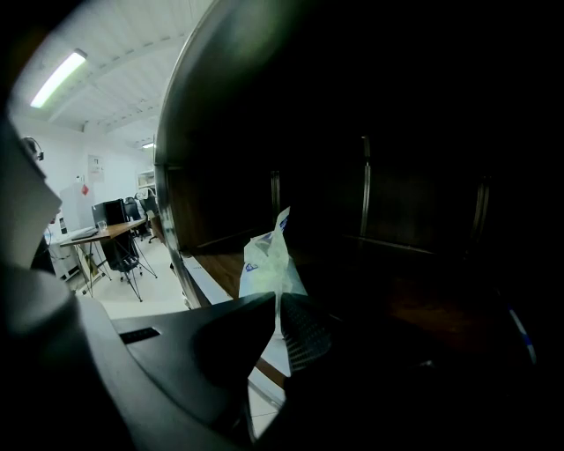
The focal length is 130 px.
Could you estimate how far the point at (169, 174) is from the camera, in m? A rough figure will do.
approximately 0.25 meters

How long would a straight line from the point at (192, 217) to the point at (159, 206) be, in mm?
approximately 91 millimeters

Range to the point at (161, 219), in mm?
approximately 264 millimeters

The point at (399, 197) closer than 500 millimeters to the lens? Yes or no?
yes

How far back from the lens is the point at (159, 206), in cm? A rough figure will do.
approximately 25 centimeters

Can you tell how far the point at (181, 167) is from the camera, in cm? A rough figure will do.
approximately 27 centimeters

